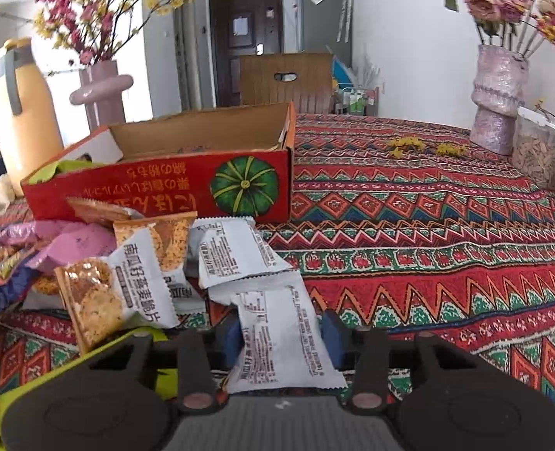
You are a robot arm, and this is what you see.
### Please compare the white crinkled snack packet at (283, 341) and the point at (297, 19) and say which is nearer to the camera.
the white crinkled snack packet at (283, 341)

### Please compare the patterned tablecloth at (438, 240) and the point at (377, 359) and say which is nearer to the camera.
the point at (377, 359)

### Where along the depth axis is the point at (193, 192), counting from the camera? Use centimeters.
24.0 cm

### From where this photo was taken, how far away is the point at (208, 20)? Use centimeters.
351.8 cm

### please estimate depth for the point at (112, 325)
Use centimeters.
13.9 cm

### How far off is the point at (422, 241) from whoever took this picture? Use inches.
8.9 in

